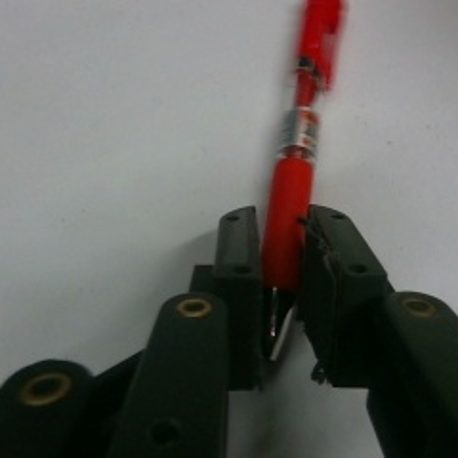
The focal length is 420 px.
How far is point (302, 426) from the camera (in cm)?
9.8
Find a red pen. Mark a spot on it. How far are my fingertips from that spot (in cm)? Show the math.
Where the fingertips would meet: at (277, 256), depth ≈ 11.4 cm
Red pen: at (291, 186), depth ≈ 10.1 cm
Forward = object depth - fingertip depth = 10.1 - 11.4 = -1.3 cm
Right of the fingertips ≈ 0.2 cm
Down from the fingertips ≈ -1.8 cm
Total distance = √(forward² + right² + down²) = √((-1.3)² + 0.2² + (-1.8)²) = 2.2 cm
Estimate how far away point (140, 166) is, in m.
0.13
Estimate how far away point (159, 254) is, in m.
0.12
